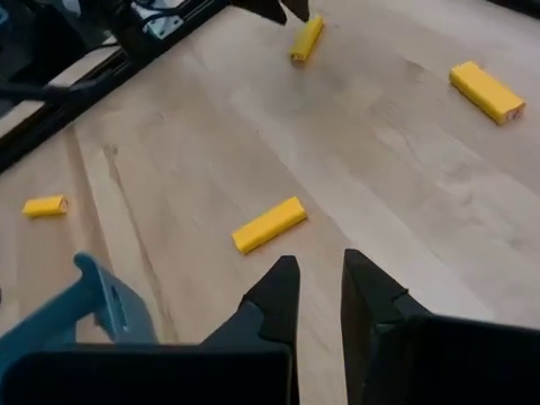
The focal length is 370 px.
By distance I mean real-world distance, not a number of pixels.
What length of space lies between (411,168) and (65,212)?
455 mm

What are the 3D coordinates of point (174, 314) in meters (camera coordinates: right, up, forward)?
(-0.096, -0.113, 0.363)

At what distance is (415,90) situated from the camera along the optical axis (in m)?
0.394

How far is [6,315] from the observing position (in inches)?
17.67

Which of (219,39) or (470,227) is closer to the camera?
(470,227)

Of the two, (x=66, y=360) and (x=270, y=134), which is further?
(x=270, y=134)

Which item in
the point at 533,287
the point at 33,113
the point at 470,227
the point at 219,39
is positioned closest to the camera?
the point at 533,287

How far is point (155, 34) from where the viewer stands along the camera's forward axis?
24.33 inches

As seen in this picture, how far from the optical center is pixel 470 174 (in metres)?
0.326

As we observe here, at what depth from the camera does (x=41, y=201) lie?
1.699ft

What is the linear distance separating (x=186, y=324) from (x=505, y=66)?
1.342ft

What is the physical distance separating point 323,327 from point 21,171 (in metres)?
0.580

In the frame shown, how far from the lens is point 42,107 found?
2.152 ft

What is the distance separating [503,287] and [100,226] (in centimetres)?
44.1

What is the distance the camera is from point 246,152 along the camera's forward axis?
438 mm

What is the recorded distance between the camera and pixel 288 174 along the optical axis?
0.398 metres

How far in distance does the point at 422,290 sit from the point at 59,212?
1.548 ft

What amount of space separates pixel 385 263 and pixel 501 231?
9.4 cm

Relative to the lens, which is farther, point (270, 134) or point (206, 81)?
point (206, 81)

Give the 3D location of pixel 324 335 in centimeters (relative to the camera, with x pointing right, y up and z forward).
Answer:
(4.5, -11.1, 30.2)

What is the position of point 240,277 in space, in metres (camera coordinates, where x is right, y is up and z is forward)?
(-0.030, -0.073, 0.357)

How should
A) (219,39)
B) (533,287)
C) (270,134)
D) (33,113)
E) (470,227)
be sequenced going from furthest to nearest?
(33,113) → (219,39) → (270,134) → (470,227) → (533,287)

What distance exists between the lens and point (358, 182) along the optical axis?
0.362 m
